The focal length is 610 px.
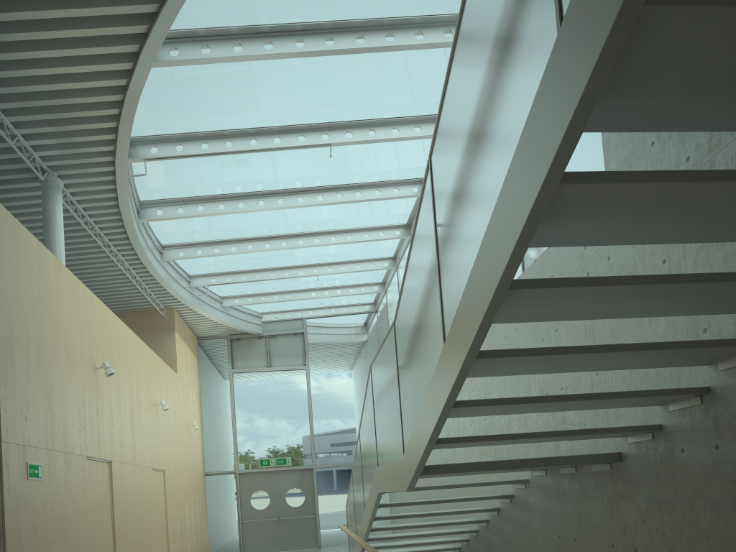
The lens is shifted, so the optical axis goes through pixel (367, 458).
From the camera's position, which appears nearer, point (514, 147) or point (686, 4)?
point (686, 4)

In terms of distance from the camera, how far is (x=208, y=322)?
14.4 m

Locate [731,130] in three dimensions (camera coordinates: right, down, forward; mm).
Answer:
(1124, -1016, 1889)

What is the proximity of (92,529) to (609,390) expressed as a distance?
5751 millimetres

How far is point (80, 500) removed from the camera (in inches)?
262

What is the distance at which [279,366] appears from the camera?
52.6 feet

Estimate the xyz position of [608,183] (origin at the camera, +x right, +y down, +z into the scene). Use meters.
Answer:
(0.73, -0.83, 1.85)

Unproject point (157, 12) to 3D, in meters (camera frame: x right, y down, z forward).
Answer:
(-1.71, -3.63, 4.96)

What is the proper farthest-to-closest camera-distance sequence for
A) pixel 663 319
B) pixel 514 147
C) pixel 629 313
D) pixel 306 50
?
pixel 306 50 > pixel 663 319 > pixel 629 313 > pixel 514 147

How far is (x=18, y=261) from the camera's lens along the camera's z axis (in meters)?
5.51

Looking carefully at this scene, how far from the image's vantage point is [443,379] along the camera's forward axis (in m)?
3.05

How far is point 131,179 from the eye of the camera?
26.5ft

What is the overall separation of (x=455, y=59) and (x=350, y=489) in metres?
7.23

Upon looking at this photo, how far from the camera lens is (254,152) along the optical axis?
759 cm

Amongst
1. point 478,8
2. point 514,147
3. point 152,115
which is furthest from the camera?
point 152,115

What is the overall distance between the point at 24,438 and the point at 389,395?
10.7 ft

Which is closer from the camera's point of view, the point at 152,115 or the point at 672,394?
the point at 672,394

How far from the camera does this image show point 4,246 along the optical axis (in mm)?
5263

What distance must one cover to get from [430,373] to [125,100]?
4.62 m

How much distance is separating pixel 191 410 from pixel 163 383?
113 inches

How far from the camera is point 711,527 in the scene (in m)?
3.48

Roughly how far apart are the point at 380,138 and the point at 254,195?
7.94 ft

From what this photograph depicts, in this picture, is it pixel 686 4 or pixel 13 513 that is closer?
pixel 686 4
